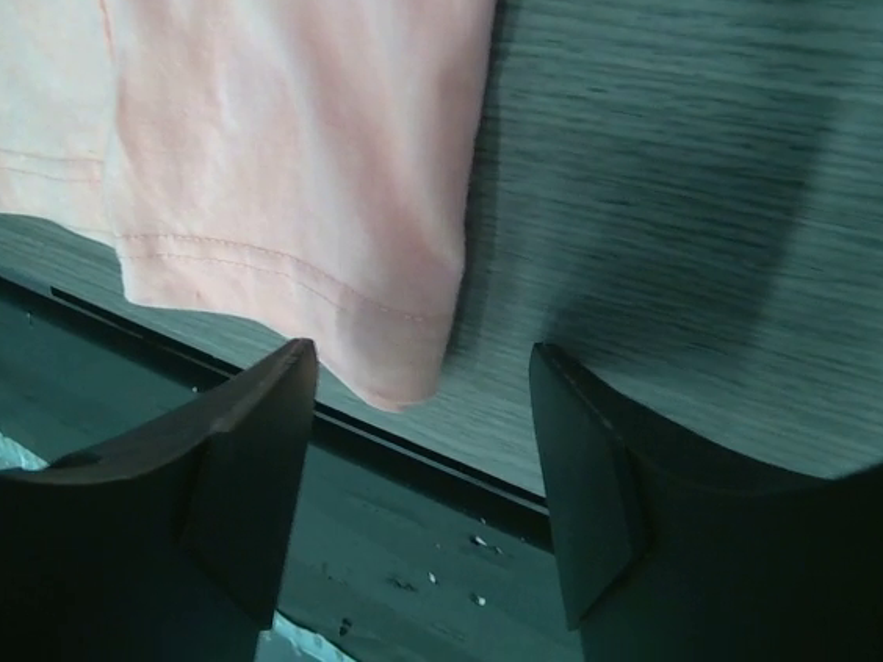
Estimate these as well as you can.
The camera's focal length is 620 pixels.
How far off is the fabric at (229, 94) from the hand's fingertips?
A) 0.381 m
B) 0.085 m
C) 0.180 m
B)
